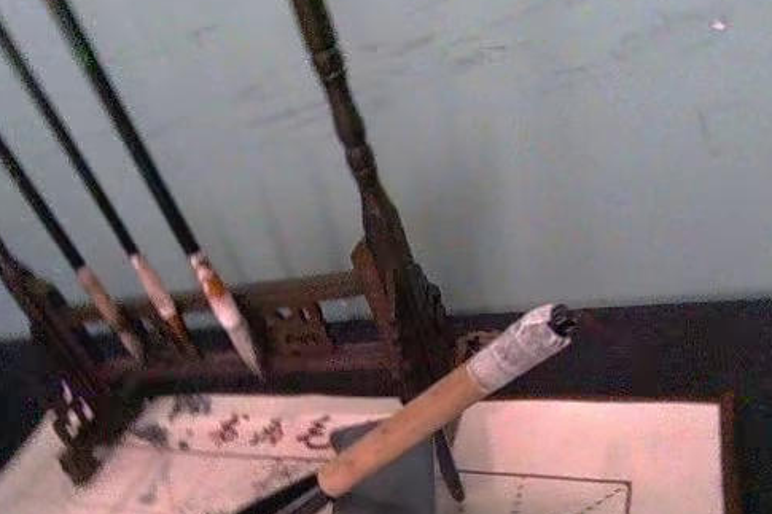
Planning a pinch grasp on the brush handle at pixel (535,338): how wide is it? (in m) about 0.013 m
